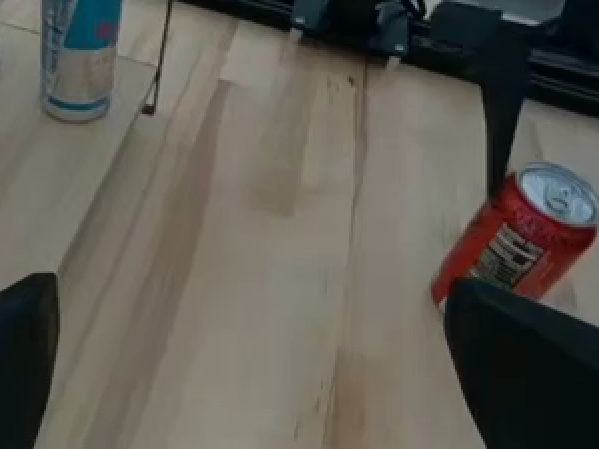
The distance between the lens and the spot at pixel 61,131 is 44.5 cm.
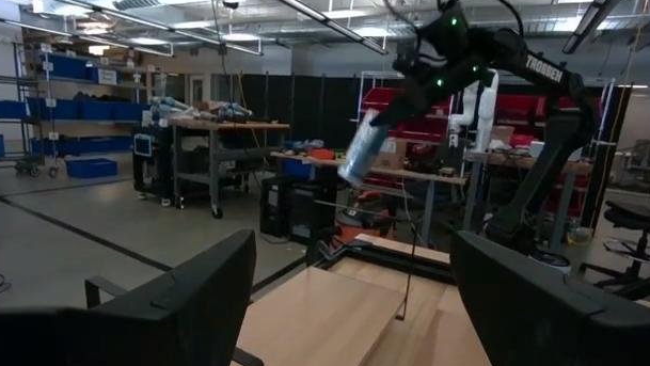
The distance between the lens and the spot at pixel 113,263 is 251.5 cm.
